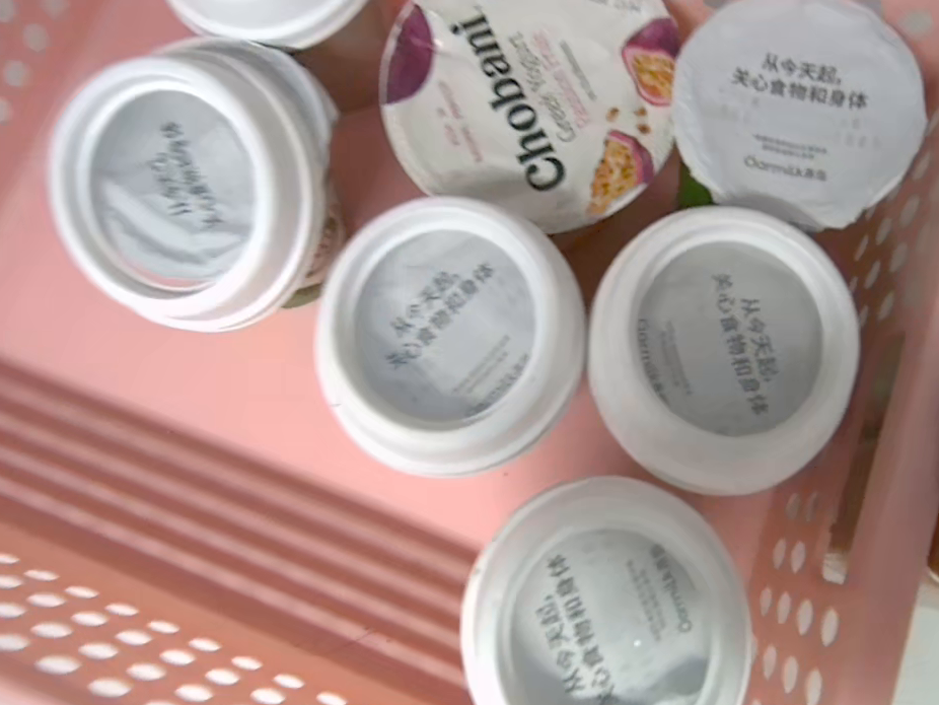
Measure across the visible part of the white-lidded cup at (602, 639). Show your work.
True size ≈ 6.7 cm
Opposite edges: (462, 652), (750, 627)
Apparent size = √((750 − 462)² + (652 − 627)²) = 289 px
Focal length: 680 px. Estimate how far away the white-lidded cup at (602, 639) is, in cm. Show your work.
Depth = focal length × true size / apparent size = 680 × 6.7 / 289 = 15.8 cm
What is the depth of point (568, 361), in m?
0.172
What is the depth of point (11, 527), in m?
0.228
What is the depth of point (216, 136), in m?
0.185
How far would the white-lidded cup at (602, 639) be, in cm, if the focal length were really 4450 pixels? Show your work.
Depth = focal length × true size / apparent size = 4450 × 6.7 / 289 = 103.2 cm
